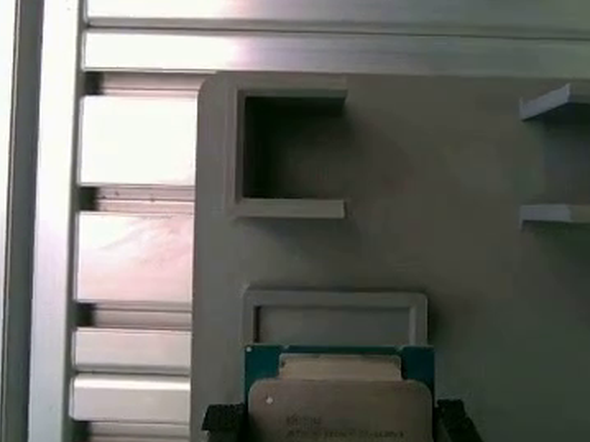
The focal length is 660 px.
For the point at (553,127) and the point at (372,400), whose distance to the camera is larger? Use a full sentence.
In this photo, of the point at (553,127) and the point at (372,400), the more distant one is the point at (553,127).

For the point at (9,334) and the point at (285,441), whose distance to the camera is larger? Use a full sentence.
In this photo, of the point at (9,334) and the point at (285,441), the more distant one is the point at (9,334).

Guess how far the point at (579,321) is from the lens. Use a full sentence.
The range from the camera to the point at (579,321) is 217 millimetres.

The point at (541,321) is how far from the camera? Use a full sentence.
Along the camera's viewing axis, the point at (541,321) is 217 millimetres out.

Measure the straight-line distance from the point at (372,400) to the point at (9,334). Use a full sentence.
In the real scene, the point at (372,400) and the point at (9,334) are separated by 138 millimetres, point to point.

